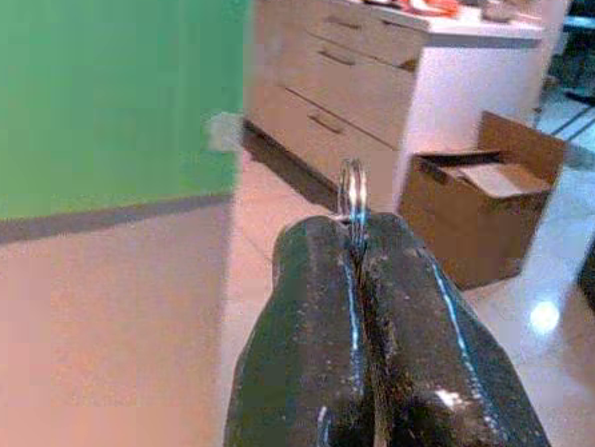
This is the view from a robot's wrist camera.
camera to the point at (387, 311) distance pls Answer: about 6.8 centimetres
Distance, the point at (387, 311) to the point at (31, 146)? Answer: about 50.5 centimetres
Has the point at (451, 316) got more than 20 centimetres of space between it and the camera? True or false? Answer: false
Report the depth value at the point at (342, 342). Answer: about 6.3 centimetres
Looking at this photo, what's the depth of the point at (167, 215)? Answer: about 60.9 centimetres
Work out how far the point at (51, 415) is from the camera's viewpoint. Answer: about 66.4 centimetres
